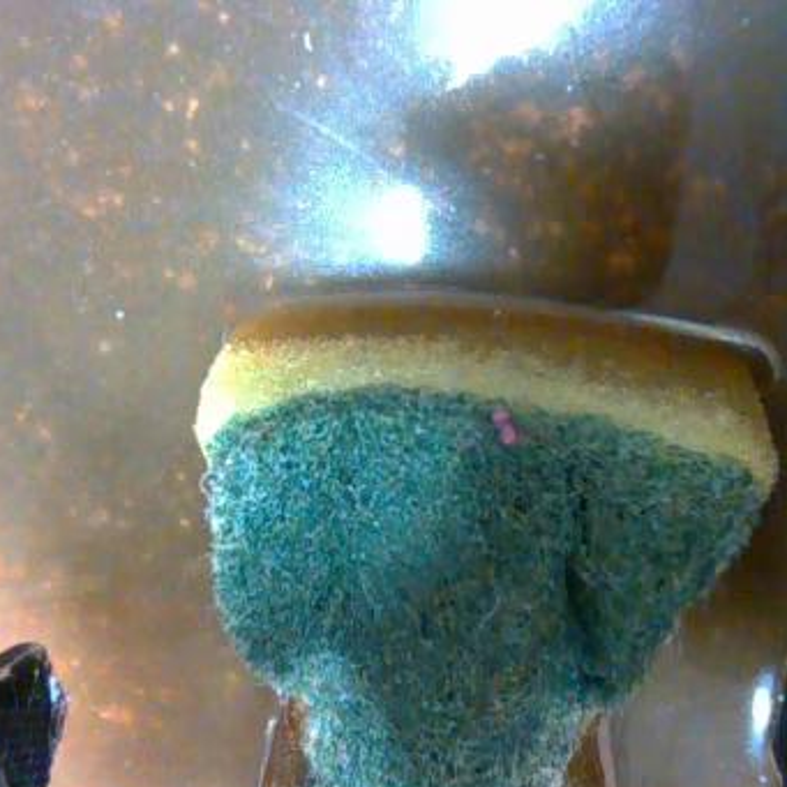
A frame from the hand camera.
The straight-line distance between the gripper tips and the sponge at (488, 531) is 3.1 centimetres.
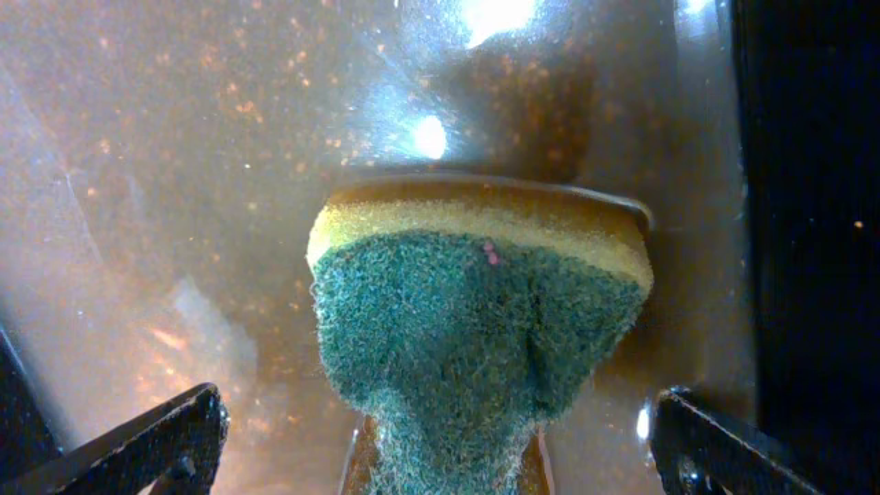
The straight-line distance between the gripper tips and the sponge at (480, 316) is 3.1 centimetres.
